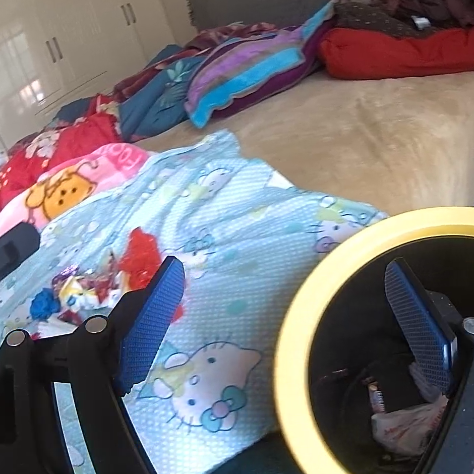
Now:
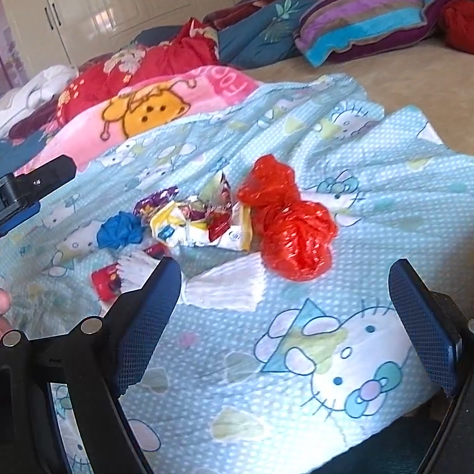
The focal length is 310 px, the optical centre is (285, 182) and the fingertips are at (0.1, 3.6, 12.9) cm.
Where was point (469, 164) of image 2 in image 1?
[308, 202]
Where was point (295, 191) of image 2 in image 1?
[156, 255]
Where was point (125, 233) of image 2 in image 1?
[47, 305]
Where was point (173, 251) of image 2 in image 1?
[79, 314]
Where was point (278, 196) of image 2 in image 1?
[142, 262]
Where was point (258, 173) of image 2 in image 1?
[131, 244]
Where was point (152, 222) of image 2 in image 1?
[61, 294]
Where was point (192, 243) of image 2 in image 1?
[91, 307]
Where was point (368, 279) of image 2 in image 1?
[211, 320]
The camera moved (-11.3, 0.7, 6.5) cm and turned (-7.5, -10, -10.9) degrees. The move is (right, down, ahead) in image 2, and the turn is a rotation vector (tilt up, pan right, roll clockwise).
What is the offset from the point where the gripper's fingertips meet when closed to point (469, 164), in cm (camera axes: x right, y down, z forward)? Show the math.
Same point in image 1: (308, 202)
Lens distortion: too large to triangulate
Depth by eye ≈ 29.8 cm
Right of the camera ≈ 20.4 cm
Down from the camera ≈ -2.0 cm
From the fingertips = (right, down, depth) - fingertips = (20.4, -2.0, 29.8) - (0.1, 3.6, 12.9) = (20.3, -5.6, 16.9) cm
Would closing now pinch that exact spot? no
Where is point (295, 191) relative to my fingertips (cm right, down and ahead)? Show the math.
Same point in image 1: (156, 255)
Lens distortion: too large to triangulate
Depth by eye ≈ 30.7 cm
Right of the camera = (x - centre x) × depth / focal length = (295 - 285) × 30.7 / 310 = 1.0 cm
Down from the camera = (y - centre y) × depth / focal length = (191 - 182) × 30.7 / 310 = 0.9 cm
From the fingertips = (right, down, depth) - fingertips = (1.0, 0.9, 30.7) - (0.1, 3.6, 12.9) = (0.9, -2.7, 17.8) cm
Would closing now pinch that exact spot? no
